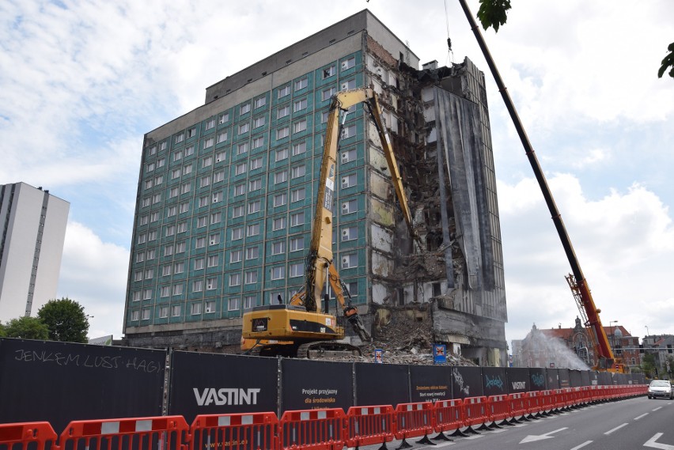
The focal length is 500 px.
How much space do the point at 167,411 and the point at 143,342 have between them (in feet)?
179

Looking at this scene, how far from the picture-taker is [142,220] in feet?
215

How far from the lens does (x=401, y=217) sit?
156 ft

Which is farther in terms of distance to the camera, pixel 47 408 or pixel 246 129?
pixel 246 129

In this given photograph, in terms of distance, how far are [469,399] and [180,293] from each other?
154 feet

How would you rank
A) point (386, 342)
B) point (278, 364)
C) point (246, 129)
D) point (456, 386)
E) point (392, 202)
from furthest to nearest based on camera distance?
point (246, 129) → point (392, 202) → point (386, 342) → point (456, 386) → point (278, 364)

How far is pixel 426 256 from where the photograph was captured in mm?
44250

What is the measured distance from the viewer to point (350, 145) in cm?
4681

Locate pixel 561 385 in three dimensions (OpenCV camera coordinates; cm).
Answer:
(1157, 829, 2564)

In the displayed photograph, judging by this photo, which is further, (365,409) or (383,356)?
(383,356)

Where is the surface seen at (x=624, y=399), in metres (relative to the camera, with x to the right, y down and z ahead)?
(19.50, 11.85, 33.69)

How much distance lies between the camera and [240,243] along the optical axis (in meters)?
53.2

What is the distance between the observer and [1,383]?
6809 millimetres

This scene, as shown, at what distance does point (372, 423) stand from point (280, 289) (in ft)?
121

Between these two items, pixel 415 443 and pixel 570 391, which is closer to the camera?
pixel 415 443

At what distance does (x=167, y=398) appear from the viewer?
29.0 ft

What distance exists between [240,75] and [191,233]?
21.2 m

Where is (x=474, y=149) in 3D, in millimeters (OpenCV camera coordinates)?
(14053, -7776, 50875)

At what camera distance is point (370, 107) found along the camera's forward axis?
3381cm

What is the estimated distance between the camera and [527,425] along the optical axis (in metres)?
16.5

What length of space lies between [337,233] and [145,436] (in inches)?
1498

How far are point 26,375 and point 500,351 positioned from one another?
154ft

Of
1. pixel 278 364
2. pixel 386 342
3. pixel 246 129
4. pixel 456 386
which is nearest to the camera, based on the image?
pixel 278 364
